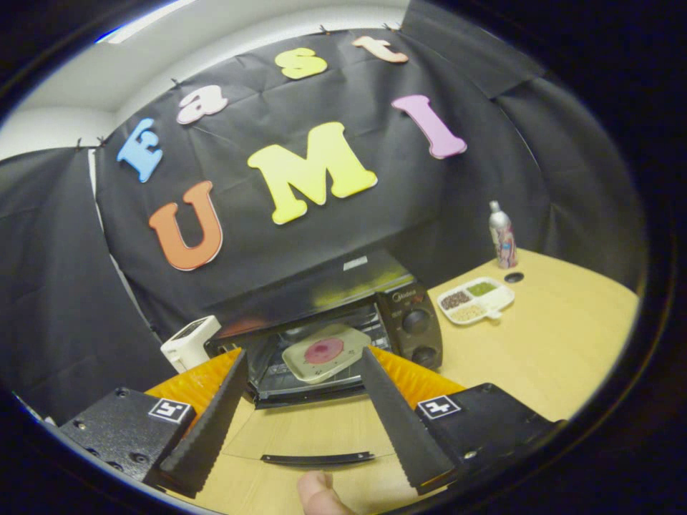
### how far away is point (216, 204) from the camera in this shot
In m, please.
0.66 m

### I want to know how far the oven at (333, 336) is from the camera. In m, please.
0.46 m

### Find the depth of point (428, 121). In m, please.
0.62 m

### I'm trying to figure out if point (474, 348) or point (151, 356) is closer to the camera. Which?
Point (474, 348)

